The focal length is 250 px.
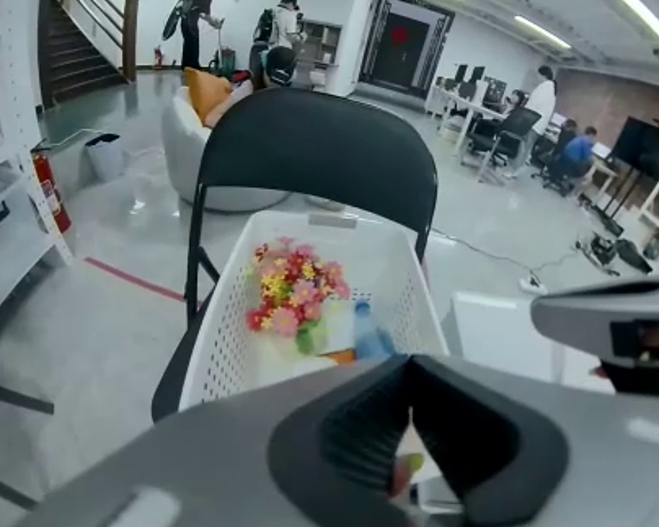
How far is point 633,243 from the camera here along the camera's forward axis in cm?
151.6

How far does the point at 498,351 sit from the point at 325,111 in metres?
0.595

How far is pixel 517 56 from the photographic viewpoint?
3.117m

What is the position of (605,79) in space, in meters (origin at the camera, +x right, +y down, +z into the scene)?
(4.968, -3.497, 1.885)

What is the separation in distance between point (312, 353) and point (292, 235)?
0.195 metres

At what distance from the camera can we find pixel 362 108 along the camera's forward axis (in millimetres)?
374

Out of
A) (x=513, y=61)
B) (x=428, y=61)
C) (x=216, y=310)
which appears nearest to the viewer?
(x=216, y=310)

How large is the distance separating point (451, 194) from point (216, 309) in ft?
6.900

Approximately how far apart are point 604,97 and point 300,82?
5.547m

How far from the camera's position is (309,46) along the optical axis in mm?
2860

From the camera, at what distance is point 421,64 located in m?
4.365

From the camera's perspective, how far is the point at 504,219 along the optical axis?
173.9 cm

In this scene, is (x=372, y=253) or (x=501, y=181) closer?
(x=372, y=253)

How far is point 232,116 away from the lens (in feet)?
1.308

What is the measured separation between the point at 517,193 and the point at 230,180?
9.990ft

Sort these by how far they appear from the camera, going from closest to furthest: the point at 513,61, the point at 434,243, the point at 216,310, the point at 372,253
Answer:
the point at 216,310, the point at 372,253, the point at 434,243, the point at 513,61

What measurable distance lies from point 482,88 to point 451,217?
2126 mm

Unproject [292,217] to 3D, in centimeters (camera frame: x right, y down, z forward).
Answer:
(-6.0, -7.2, 40.1)

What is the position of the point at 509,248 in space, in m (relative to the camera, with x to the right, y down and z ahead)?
(1.259, -0.078, 1.429)

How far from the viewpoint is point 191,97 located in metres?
1.166

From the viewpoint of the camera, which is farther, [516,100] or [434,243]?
[516,100]

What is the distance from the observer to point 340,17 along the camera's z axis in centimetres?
257.7

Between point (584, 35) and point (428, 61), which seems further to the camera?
point (428, 61)
